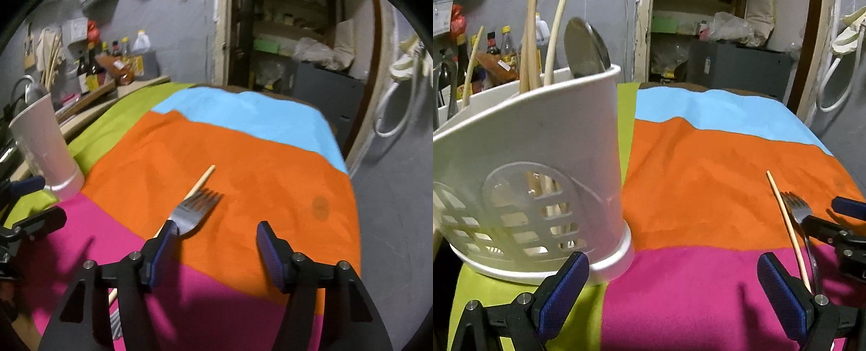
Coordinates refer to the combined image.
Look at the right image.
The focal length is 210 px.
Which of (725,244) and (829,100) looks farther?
(829,100)

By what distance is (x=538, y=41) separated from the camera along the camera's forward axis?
487 mm

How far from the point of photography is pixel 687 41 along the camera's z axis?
1.579 m

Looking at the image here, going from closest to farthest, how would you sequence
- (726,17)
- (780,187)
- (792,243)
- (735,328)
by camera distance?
(735,328)
(792,243)
(780,187)
(726,17)

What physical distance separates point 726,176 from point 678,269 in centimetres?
12.3

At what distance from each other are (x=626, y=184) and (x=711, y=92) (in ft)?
1.015

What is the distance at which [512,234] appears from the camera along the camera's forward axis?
91 millimetres

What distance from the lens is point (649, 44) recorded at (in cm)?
62.9

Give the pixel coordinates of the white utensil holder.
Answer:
(532, 168)

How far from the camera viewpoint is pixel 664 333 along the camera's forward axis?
102 millimetres

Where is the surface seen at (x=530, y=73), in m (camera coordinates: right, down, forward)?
(-0.070, -0.061, 0.100)

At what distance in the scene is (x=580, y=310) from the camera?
4.45 inches

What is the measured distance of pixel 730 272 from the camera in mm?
135

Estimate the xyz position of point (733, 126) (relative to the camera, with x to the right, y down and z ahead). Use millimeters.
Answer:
(128, -79, 306)

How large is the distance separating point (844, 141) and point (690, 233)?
900 mm

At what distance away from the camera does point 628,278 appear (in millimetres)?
136

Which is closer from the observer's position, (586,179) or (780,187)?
(586,179)

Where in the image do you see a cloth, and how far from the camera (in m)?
[704, 176], 0.218 m

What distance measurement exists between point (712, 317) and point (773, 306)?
0.166ft
